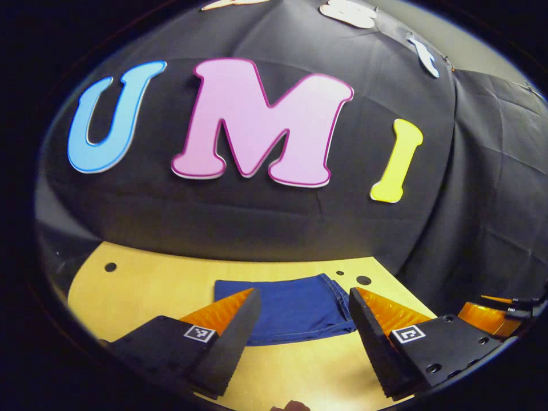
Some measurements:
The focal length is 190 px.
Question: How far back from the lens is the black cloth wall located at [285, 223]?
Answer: 19.1 in or so.

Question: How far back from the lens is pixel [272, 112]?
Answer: 13.8 in or so.

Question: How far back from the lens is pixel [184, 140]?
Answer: 14.0 in or so.

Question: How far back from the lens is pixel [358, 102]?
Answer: 14.0 in or so.

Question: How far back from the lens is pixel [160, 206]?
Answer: 16.7 in or so.

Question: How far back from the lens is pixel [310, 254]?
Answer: 21.9 in or so.

